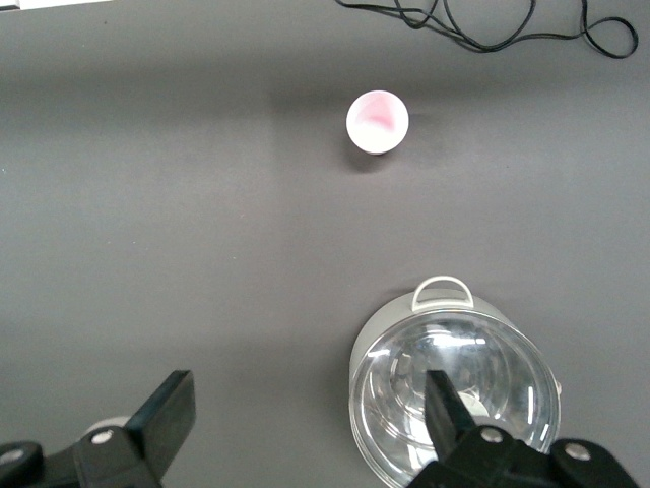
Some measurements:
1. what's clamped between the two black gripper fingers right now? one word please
nothing
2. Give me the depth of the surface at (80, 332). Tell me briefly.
0.63 metres from the camera.
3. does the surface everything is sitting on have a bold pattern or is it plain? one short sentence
it's a mostly plain grey surface with no bold pattern.
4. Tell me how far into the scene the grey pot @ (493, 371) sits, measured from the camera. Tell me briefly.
It's 0.53 metres away.
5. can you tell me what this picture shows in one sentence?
a black two-fingered gripper is above a grey surface with a white pot with a clear lid, a small white and pink cup, and a looped black cable near the top.
